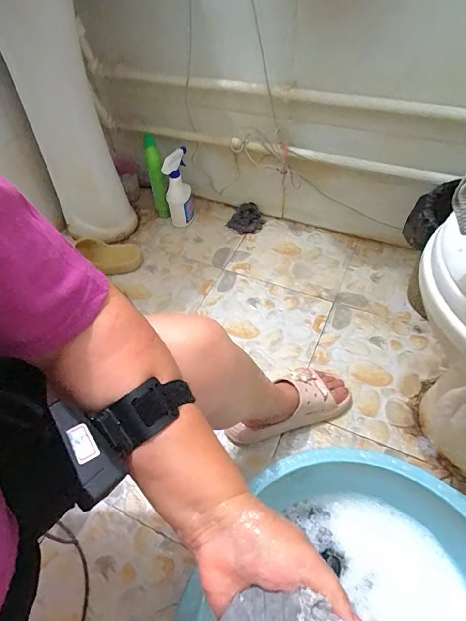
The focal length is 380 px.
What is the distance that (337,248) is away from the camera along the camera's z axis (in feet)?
3.507

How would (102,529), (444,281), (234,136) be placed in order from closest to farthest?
(444,281) < (102,529) < (234,136)

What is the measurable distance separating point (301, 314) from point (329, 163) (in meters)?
0.387

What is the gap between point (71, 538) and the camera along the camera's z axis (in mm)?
631

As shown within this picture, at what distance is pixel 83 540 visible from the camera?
2.071 feet

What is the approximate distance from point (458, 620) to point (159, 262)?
0.931 metres

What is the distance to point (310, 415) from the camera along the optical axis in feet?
2.348

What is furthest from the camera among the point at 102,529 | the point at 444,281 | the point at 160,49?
the point at 160,49

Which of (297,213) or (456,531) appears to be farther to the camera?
(297,213)

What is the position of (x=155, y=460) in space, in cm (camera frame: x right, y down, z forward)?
(-5.5, 10.6, 26.7)

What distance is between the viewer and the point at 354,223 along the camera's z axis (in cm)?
104.8

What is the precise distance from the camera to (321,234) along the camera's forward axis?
3.643 ft

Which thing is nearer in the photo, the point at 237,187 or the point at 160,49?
the point at 160,49

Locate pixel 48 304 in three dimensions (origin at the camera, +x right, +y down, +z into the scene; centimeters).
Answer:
(-12.2, -0.4, 25.0)

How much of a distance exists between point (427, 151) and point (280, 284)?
0.453 m

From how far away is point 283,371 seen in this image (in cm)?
81.6

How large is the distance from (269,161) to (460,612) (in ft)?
3.105

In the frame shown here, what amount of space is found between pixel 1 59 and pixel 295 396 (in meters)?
0.879

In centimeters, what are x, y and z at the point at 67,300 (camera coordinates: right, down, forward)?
(-11.6, -0.7, 26.3)

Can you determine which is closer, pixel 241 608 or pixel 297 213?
pixel 241 608

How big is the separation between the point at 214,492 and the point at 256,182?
97.1 cm

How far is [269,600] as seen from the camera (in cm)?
23.7

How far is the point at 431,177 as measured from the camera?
845 millimetres
